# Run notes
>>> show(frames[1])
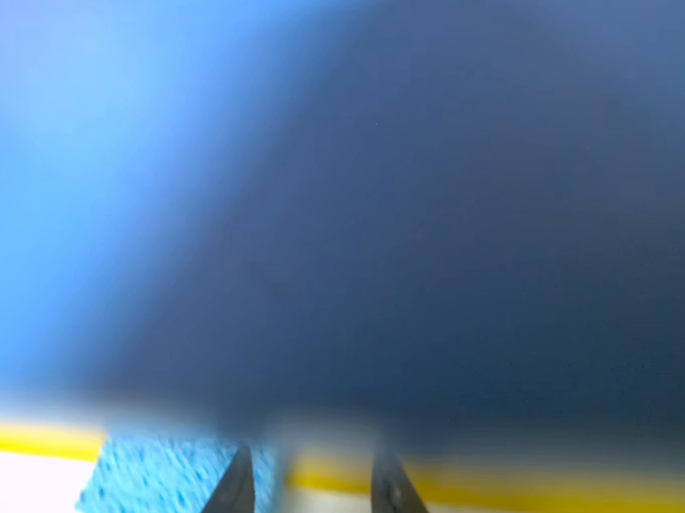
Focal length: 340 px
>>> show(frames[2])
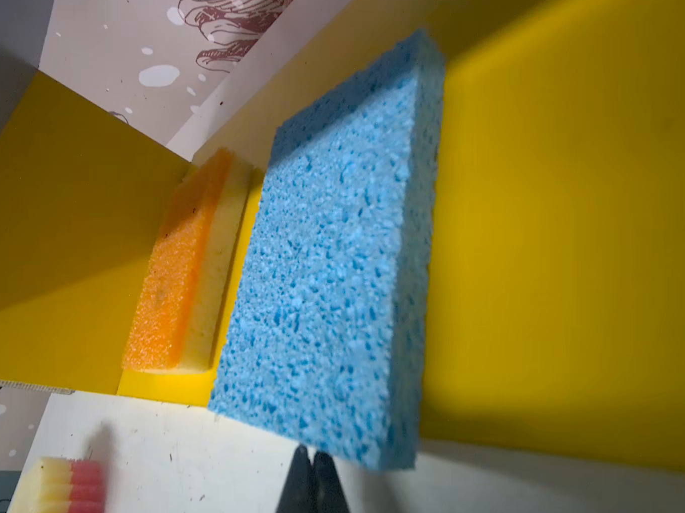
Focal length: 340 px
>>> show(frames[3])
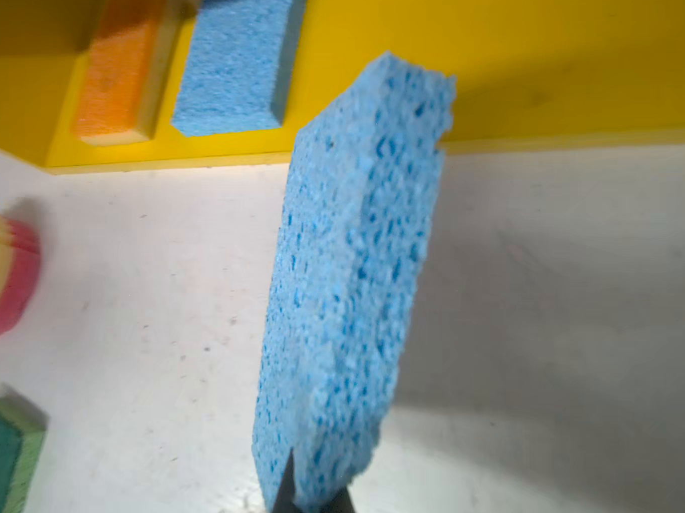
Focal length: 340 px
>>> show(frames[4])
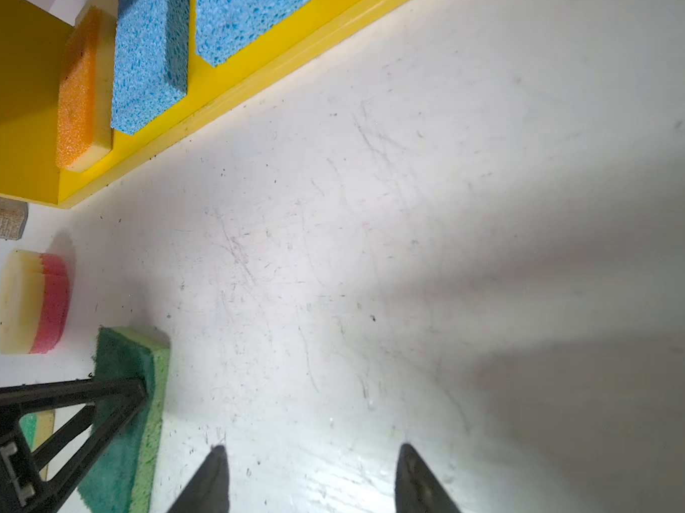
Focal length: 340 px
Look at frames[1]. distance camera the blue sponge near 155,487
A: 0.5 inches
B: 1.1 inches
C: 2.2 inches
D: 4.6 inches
D

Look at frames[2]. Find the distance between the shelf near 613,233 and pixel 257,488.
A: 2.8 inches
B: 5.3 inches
B

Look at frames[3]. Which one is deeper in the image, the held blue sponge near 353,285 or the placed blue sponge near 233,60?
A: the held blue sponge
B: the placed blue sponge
B

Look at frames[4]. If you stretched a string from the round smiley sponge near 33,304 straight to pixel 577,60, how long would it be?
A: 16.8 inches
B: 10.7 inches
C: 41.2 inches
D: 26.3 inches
A

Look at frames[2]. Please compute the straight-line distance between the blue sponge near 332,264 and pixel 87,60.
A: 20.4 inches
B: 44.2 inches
A

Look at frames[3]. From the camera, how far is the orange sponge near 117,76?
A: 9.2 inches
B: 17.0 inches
A

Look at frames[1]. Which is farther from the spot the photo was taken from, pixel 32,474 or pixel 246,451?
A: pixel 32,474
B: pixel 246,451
A

